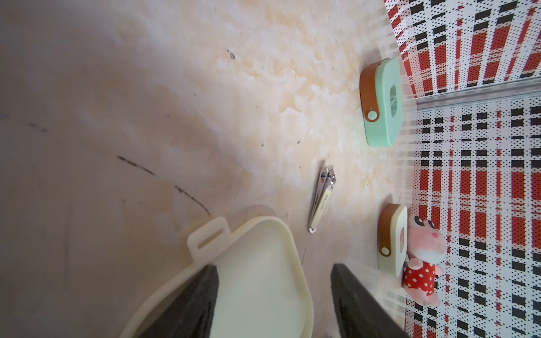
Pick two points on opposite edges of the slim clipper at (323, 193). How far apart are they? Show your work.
Actual size ≈ 5.9 cm
Edges: (314, 231), (330, 165)
Size in the image = √((330 − 314)² + (231 − 165)²) = 68 px
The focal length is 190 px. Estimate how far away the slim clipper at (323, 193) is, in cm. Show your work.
Distance from the camera = focal length × actual size ÷ size in the image = 190 × 5.9 ÷ 68 = 16.5 cm
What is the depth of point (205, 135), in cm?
9.6
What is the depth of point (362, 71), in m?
0.251
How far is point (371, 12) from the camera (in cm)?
27.5
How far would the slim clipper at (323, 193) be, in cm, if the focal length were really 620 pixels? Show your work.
Distance from the camera = focal length × actual size ÷ size in the image = 620 × 5.9 ÷ 68 = 53.8 cm
